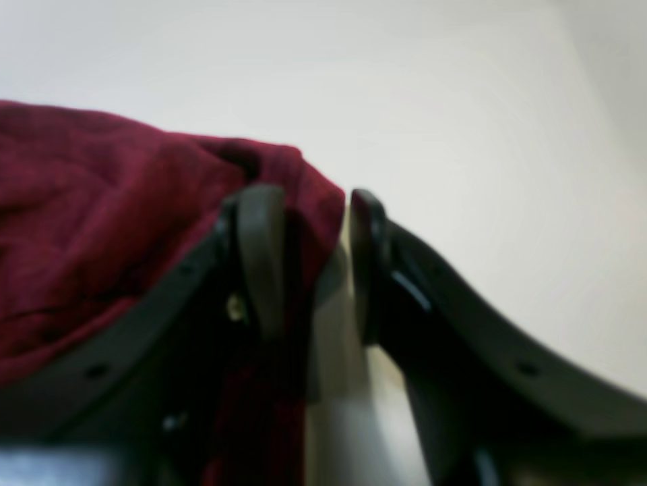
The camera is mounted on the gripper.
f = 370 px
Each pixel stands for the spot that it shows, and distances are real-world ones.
The distance from point <563, 291> to point <362, 366> is 3 inches.
The camera sees point <166, 302> at a depth of 3 inches.
The actual distance between point <25, 61> and point <166, 302> is close to 6 inches.
The range from the camera to point <101, 158> is 5 inches.
